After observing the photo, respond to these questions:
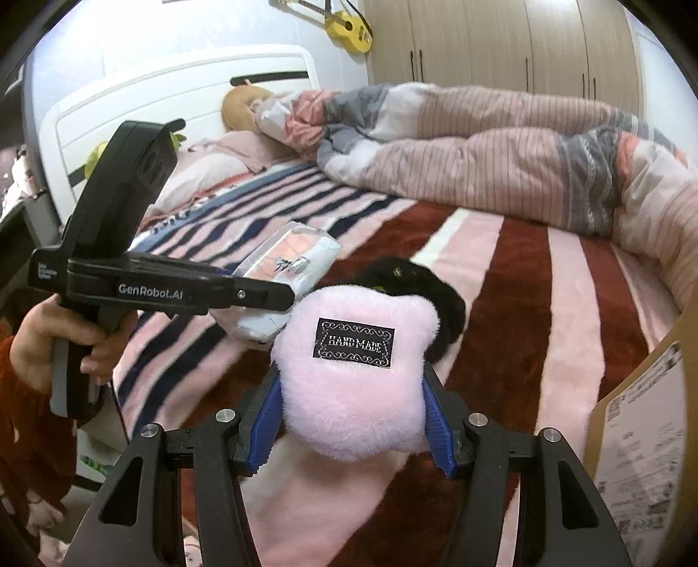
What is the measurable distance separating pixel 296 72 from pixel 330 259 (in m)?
1.541

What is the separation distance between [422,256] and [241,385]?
22.3 cm

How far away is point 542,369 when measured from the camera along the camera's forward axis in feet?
0.522

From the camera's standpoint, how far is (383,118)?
520 mm

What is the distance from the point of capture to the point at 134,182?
0.100 meters

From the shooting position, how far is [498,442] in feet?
0.200

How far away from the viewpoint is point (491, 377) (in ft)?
0.549

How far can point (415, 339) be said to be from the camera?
0.344 ft

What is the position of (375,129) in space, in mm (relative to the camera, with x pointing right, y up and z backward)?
(65, 404, -552)

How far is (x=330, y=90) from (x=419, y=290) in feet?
2.494

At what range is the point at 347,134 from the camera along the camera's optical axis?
59.3cm

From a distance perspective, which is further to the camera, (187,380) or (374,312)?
(187,380)

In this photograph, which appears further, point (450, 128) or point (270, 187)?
point (270, 187)

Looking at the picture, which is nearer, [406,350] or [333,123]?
[406,350]

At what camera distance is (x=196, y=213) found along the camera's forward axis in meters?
0.530

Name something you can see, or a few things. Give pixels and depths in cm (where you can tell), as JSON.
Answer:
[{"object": "white headboard", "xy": [130, 109]}, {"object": "fluffy pink plush", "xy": [353, 374], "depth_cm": 9.3}]

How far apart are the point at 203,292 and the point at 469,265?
248 mm

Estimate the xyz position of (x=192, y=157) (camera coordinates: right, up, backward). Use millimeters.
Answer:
(-553, 499, -740)
